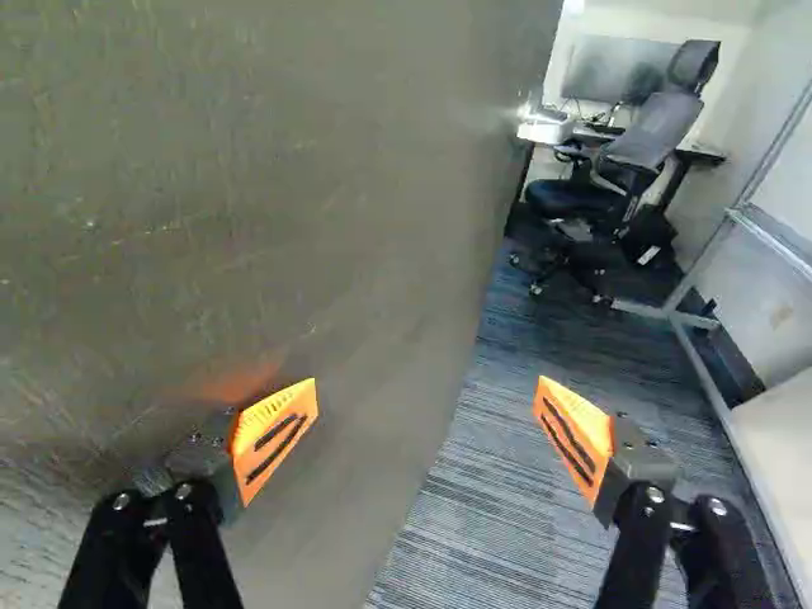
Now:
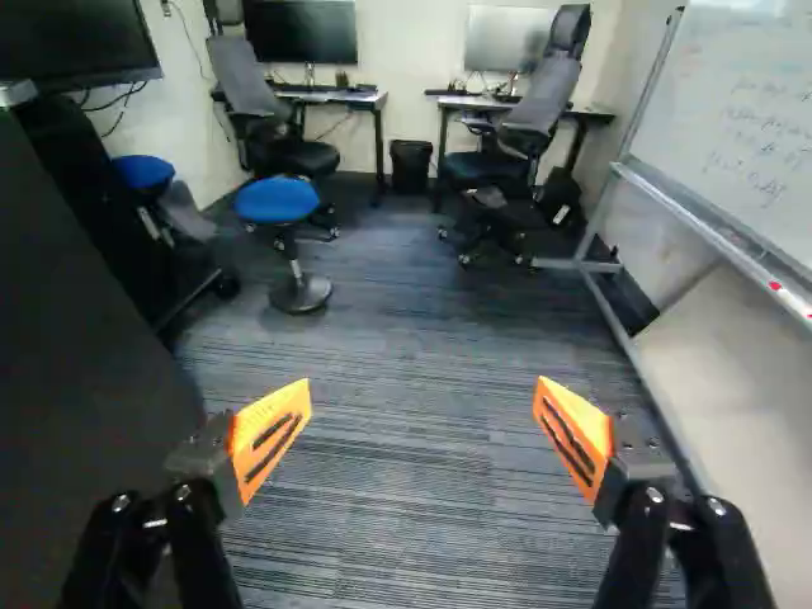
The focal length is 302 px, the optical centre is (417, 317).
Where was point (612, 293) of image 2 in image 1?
[706, 353]
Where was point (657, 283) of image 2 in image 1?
[765, 350]
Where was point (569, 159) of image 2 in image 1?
[663, 197]
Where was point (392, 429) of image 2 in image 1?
[448, 463]
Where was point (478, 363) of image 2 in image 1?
hidden
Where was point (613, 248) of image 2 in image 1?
[709, 300]
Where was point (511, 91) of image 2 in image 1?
[609, 122]
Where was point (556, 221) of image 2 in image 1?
[641, 262]
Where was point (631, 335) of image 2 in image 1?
[730, 406]
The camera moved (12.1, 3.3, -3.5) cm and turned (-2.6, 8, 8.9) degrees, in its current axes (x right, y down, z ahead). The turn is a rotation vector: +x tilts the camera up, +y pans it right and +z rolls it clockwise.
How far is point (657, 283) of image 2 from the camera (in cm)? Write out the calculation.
In image 1: (765, 350)
Lens distortion: too large to triangulate
Depth ≈ 152.3 cm
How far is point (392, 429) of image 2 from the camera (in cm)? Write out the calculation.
In image 1: (448, 463)
Lens distortion: small
Without the rotation = (448, 463) rotated by (2.6, -8, -8.9) degrees = (426, 442)
Parallax in x = 426 − 392 = 34 px
Pixels from centre = 426 − 417 = 9 px
Depth = (focal length × move right − pixels from centre × move ahead) / parallax = (302 × 12.1 − 9 × (-3.5)) / 34 = (3654.2 − (-31.5)) / 34 = 3685.7 / 34 = 108.4 cm
